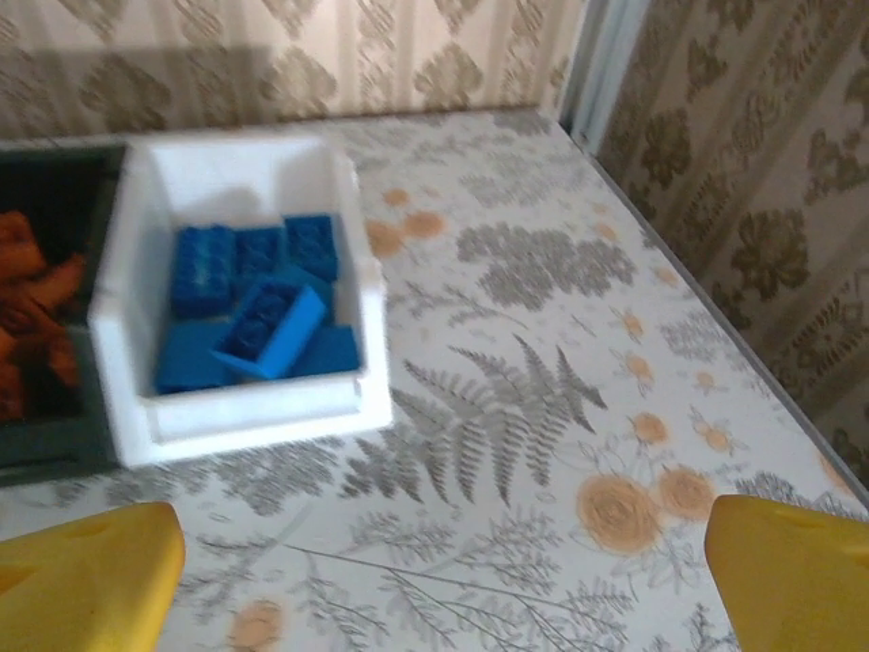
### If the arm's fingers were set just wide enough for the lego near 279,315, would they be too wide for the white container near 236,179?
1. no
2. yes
1. no

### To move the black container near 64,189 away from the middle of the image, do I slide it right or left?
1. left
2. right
1. left

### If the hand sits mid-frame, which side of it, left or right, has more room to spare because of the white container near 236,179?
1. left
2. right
2. right

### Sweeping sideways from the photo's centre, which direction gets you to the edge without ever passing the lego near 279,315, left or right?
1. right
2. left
1. right

